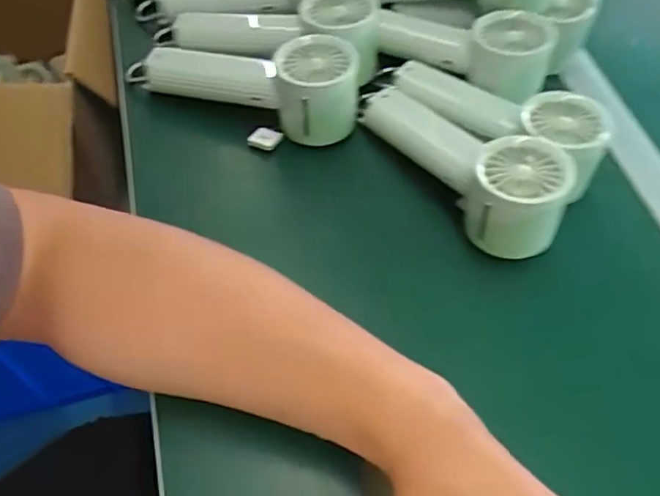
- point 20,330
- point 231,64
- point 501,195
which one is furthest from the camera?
point 231,64

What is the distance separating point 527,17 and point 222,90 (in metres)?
0.252

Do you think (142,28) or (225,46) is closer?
(225,46)

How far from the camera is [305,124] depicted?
45.4cm

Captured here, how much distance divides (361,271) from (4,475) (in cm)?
36.3

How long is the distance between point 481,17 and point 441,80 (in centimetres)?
5.7

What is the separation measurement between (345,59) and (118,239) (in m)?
0.221

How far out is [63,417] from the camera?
488 millimetres

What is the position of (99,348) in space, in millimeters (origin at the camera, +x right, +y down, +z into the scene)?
(-126, 55, 308)

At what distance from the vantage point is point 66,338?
1.023 ft

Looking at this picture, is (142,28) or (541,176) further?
(142,28)

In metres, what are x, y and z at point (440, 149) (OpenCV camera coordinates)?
(0.082, -0.073, 0.427)

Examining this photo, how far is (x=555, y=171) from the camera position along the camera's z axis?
0.377 metres

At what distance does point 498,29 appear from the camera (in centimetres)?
46.3

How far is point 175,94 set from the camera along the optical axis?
1.555ft

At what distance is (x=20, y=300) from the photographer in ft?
1.016

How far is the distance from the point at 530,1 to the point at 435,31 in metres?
0.078

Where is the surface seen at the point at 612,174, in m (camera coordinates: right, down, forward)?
(0.220, -0.058, 0.455)

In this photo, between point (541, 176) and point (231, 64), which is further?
point (231, 64)

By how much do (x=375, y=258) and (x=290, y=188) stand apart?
113 mm

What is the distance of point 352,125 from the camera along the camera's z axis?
1.503ft

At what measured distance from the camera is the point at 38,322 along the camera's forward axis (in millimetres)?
314

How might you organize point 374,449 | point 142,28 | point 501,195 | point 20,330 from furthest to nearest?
point 142,28, point 501,195, point 20,330, point 374,449
